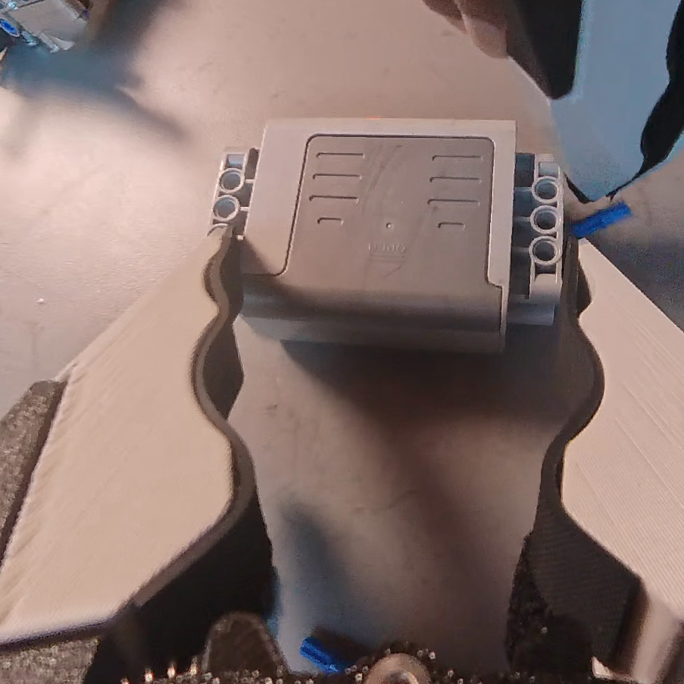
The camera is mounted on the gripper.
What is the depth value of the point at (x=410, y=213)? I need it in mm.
About 141 mm
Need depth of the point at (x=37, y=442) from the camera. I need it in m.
About 0.087 m
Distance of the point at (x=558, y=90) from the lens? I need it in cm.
About 8.9 cm
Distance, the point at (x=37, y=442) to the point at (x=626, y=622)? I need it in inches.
About 3.0 in
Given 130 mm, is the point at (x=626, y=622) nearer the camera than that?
Yes
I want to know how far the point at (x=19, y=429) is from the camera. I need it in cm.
About 8.9 cm
